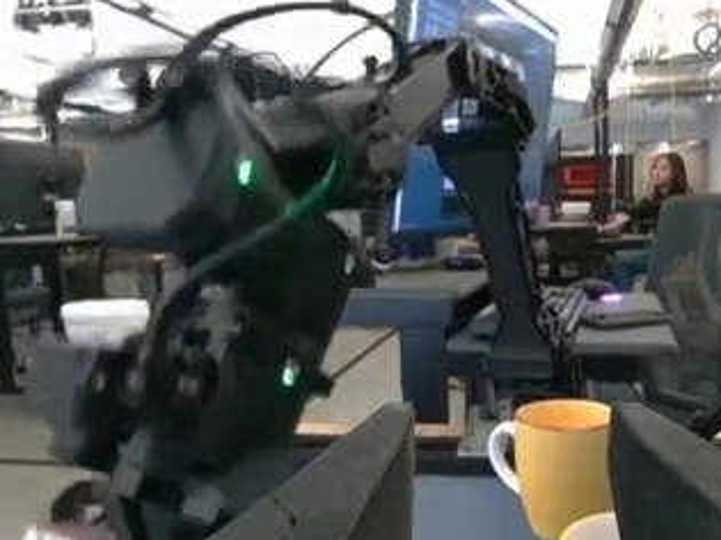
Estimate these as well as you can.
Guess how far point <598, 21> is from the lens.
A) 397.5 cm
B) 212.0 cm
A)
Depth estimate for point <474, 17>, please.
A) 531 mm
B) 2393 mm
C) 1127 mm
C)
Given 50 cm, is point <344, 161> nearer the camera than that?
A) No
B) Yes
B)
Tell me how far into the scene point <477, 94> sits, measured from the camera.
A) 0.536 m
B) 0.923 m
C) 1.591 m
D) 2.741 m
A)
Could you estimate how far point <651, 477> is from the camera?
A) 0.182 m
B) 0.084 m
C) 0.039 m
B)
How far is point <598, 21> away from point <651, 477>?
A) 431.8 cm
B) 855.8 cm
A)
